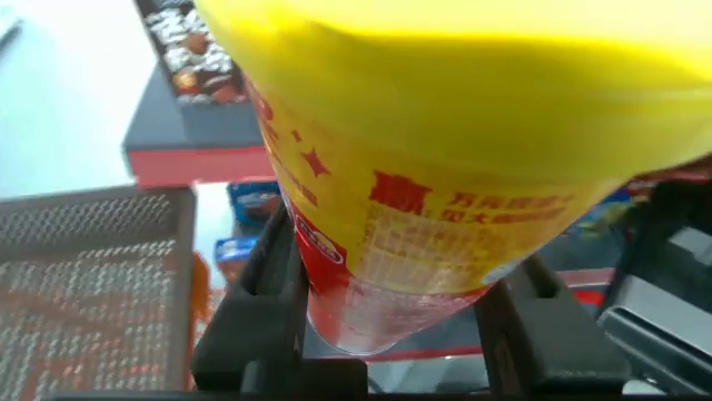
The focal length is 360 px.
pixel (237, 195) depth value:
72.3 cm
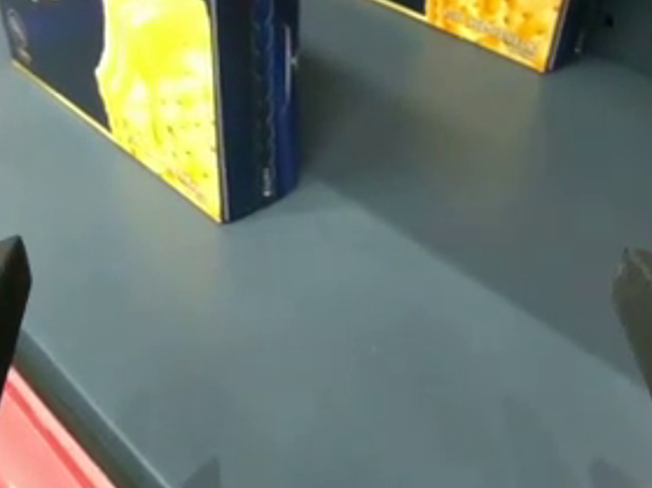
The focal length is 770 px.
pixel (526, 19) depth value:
36.6 cm
